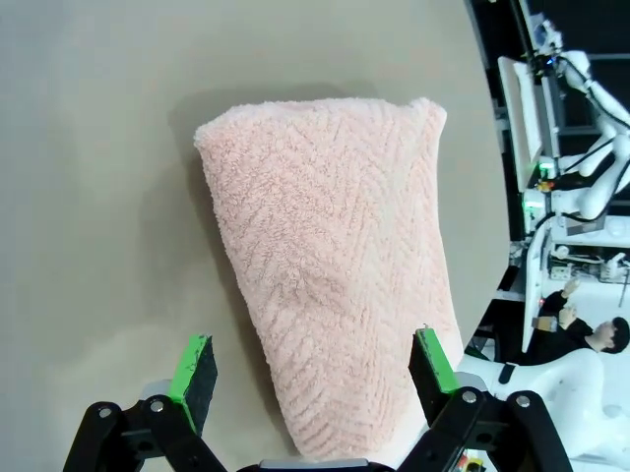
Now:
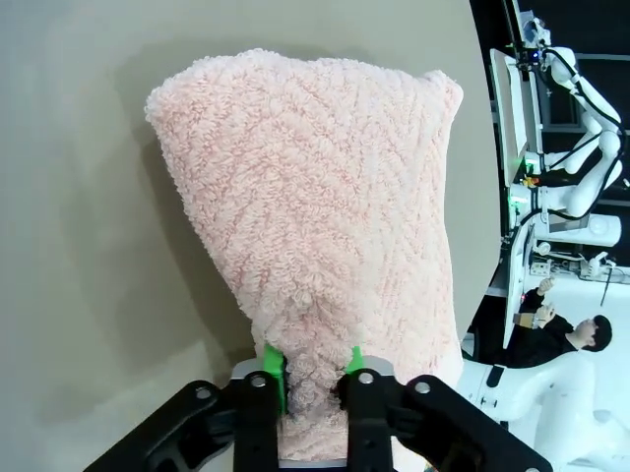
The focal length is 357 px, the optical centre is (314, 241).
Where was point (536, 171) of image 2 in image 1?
[551, 175]
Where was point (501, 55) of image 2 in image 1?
[510, 62]
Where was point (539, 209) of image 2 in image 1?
[553, 213]
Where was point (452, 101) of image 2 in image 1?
[436, 123]
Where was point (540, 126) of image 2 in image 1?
[556, 129]
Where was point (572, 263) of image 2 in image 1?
[592, 266]
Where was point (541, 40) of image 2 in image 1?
[551, 43]
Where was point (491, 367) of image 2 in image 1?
[503, 365]
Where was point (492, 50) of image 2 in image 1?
[500, 58]
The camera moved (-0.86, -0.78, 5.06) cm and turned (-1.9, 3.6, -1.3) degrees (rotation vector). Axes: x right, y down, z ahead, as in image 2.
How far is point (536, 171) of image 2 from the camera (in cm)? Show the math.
Same point in image 1: (551, 175)
Lens distortion: too large to triangulate
Estimated depth ≈ 195.1 cm
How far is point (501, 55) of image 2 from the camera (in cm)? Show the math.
Same point in image 1: (510, 62)
Lens distortion: too large to triangulate
Estimated depth ≈ 134.8 cm
